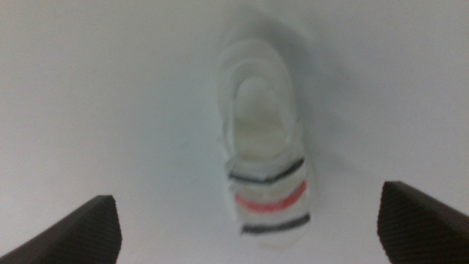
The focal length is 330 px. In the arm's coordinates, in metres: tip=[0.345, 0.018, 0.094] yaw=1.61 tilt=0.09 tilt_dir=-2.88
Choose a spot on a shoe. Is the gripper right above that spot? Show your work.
Shoe: pixel (267, 166)
Where the gripper would land: (246, 153)
Gap right in the picture ~ 0.011 m
Gap up in the picture ~ -0.005 m
Picture right, in the arm's axes = (cos(yaw), sin(yaw)) = (cos(1.61), sin(1.61)) = (-0.039, 0.999)
Picture up, in the arm's axes = (-sin(yaw), cos(yaw)) = (-0.999, -0.039)
Move = gap right * picture right + gap up * picture up = 0.011 * (-0.039, 0.999) + (-0.005) * (-0.999, -0.039) = (0.005, 0.011) m
Target = tip + move = (0.345, 0.018) + (0.005, 0.011) = (0.350, 0.029) m
Length of the move = sqrt(0.005**2 + 0.011**2) = 0.012 m
Lined up (within 0.02 m)? 0.012 < 0.02, so yes
